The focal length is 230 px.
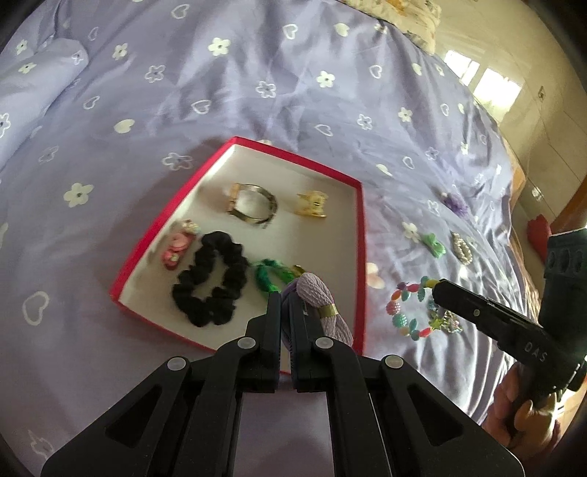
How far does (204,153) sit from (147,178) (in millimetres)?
94

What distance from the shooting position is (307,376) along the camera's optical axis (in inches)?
2.57

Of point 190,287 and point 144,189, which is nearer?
point 190,287

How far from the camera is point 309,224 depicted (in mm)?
282

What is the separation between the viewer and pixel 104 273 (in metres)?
0.16

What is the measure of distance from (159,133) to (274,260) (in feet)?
0.89

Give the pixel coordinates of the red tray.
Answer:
[361,228]

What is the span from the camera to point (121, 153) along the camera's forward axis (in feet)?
0.80

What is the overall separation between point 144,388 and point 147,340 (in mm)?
118

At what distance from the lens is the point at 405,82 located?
16.55 inches

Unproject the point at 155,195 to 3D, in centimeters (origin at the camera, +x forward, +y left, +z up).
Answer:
(23.0, 14.8, 5.3)

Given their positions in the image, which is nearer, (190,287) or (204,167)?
(190,287)

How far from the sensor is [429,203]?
411mm

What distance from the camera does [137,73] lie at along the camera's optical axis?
29.0 centimetres

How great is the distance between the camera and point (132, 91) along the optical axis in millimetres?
293

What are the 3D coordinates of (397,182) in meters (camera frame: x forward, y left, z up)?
(0.406, -0.231, 0.120)

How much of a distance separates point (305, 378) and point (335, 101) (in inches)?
20.90

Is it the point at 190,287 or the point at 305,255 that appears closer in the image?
the point at 190,287

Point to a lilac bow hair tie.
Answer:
(323, 312)
